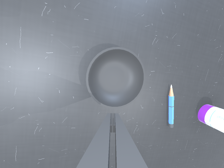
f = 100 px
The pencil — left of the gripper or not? no
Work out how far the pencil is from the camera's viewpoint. 21.3 cm
